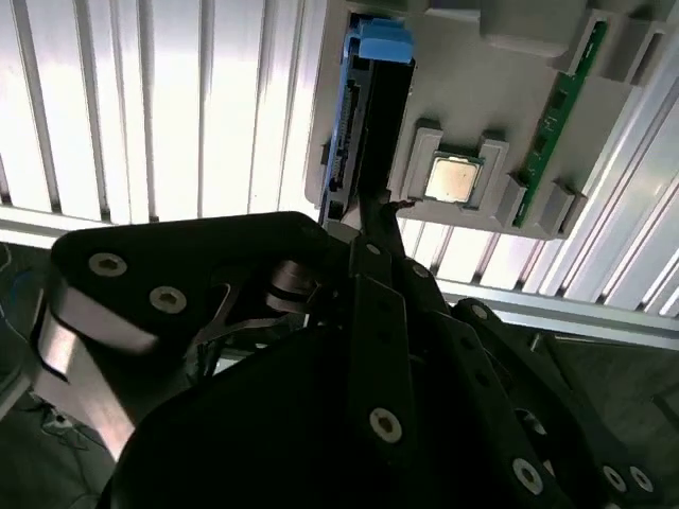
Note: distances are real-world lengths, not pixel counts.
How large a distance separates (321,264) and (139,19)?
0.253 metres

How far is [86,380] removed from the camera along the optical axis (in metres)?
0.072

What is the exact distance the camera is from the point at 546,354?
3.762ft

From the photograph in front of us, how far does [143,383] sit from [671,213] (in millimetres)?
395

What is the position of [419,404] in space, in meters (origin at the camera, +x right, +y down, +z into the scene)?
(0.016, 0.030, 0.081)

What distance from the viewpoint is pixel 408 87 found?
141 mm

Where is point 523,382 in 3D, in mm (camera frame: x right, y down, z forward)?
(46, 32, 103)

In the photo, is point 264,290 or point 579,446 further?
point 264,290

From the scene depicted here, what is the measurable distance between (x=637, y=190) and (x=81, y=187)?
0.433 metres

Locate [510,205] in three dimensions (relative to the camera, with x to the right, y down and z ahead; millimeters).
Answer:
(125, -34, 302)

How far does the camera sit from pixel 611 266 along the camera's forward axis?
35.4 centimetres

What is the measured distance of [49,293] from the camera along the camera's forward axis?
73mm

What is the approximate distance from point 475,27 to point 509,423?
259 millimetres

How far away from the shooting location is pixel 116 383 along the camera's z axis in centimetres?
6.9

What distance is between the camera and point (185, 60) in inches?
11.06

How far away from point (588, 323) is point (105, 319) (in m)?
0.418

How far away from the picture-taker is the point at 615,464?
0.083m

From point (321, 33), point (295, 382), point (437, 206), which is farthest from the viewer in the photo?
point (437, 206)

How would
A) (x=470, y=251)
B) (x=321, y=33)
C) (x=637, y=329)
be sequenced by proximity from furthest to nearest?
(x=637, y=329) > (x=470, y=251) > (x=321, y=33)

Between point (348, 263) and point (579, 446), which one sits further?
point (348, 263)

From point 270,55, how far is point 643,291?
1.200 feet

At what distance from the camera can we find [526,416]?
97 millimetres

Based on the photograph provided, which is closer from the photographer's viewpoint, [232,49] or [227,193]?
[232,49]
